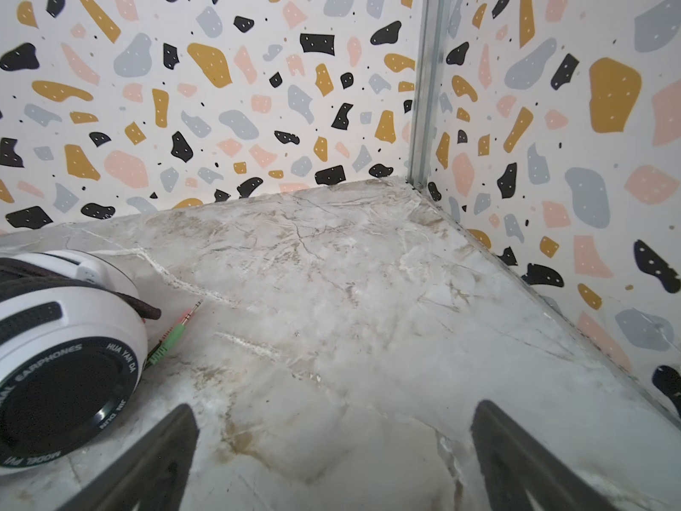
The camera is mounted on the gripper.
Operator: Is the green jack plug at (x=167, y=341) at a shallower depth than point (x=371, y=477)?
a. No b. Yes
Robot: a. No
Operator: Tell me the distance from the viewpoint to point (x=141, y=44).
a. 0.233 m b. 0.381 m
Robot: b. 0.381 m
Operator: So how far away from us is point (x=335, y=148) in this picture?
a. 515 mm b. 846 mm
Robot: a. 515 mm
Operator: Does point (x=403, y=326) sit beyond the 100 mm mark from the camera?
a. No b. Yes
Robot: b. Yes
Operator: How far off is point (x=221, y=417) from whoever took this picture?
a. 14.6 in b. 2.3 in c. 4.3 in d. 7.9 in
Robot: d. 7.9 in
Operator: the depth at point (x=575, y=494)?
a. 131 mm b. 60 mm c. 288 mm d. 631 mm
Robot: b. 60 mm
